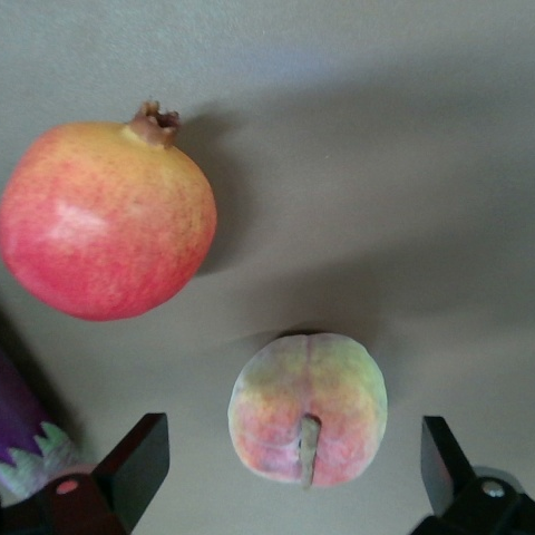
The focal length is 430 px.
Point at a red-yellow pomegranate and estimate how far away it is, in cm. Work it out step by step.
Location: (107, 217)
Opposite edges: (79, 123), (131, 317)
Span in the image = √((131 - 79)² + (317 - 123)²) = 201 px
Actual span ≈ 7.1 cm
Distance = focal length · actual span / span in the image = 430 · 7.1 / 201 = 15.2 cm
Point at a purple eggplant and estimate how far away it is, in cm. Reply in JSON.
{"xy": [16, 439], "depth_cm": 23.0}
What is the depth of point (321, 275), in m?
0.225
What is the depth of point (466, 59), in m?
0.183
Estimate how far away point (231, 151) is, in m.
0.196
